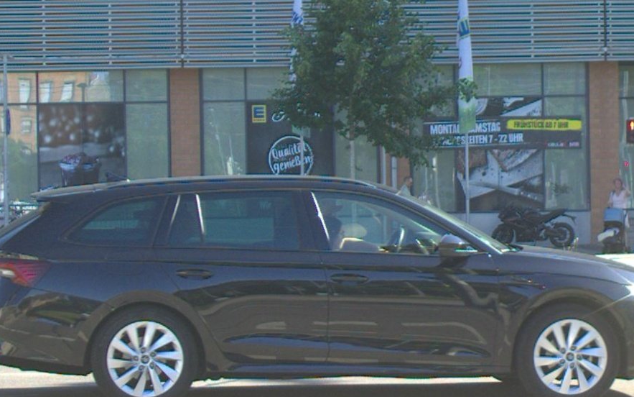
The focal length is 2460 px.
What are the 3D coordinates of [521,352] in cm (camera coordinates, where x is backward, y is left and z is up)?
(-1555, -129, -96)

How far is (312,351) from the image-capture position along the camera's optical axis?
15.3m

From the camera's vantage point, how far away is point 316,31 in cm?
5378

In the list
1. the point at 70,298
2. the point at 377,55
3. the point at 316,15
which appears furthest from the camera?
the point at 316,15

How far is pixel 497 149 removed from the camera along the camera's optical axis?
63029 mm

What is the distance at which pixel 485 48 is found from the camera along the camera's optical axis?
199 feet

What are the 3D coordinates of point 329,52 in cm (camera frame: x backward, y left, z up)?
(-5326, -27, 314)

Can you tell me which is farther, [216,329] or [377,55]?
[377,55]

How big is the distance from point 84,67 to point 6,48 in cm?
205

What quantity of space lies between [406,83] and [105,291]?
38.9 metres

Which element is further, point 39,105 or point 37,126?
point 39,105

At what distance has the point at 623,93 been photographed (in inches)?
2476

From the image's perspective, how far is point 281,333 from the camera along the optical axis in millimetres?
15333

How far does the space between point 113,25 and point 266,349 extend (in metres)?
47.9

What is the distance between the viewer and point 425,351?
15.4 m

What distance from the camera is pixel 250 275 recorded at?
15409 mm

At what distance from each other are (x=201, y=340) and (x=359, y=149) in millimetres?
47899

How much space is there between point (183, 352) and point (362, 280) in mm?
1198

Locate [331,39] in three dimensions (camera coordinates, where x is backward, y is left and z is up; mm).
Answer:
(-53954, -322, 3456)

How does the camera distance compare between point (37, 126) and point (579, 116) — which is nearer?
point (37, 126)

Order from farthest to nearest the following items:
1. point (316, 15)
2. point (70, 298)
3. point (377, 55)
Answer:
point (316, 15) → point (377, 55) → point (70, 298)

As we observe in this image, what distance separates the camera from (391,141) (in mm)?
63146

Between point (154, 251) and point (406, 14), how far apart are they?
128 feet
